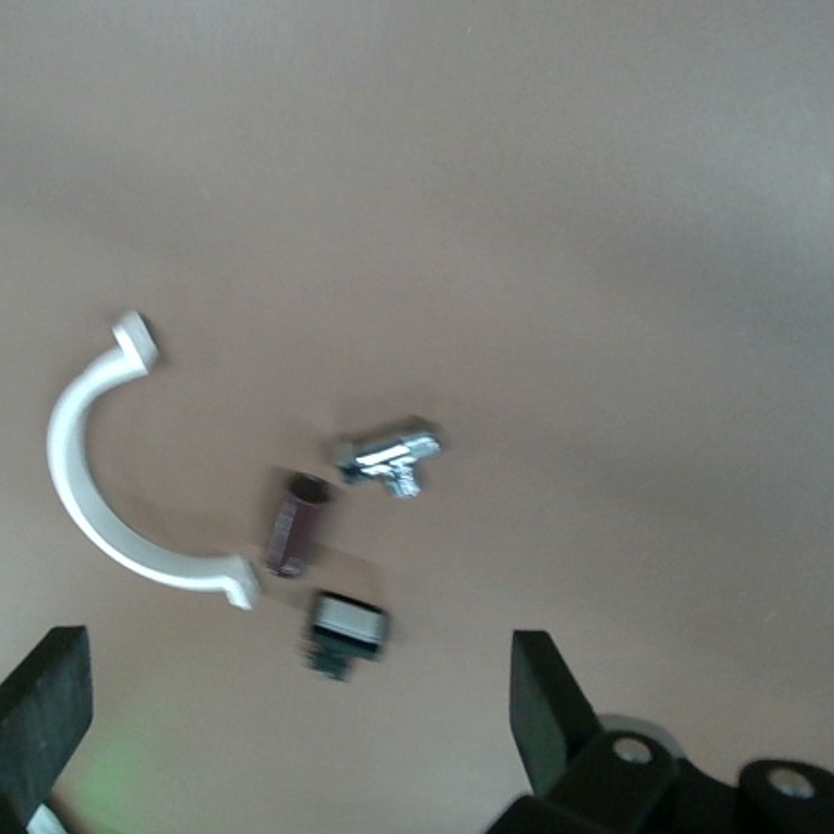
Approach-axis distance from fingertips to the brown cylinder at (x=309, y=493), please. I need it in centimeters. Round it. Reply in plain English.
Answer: Along the gripper's pointing direction, the brown cylinder at (x=309, y=493) lies ahead of the fingertips by 27 centimeters.
